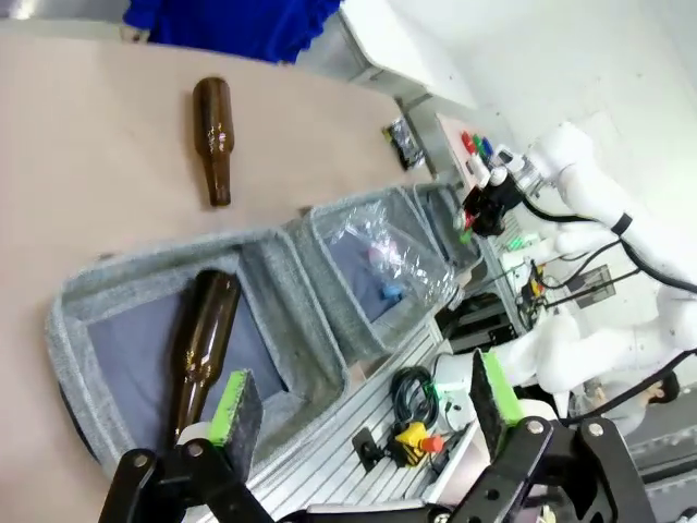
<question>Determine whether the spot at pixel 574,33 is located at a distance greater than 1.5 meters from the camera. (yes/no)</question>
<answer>yes</answer>
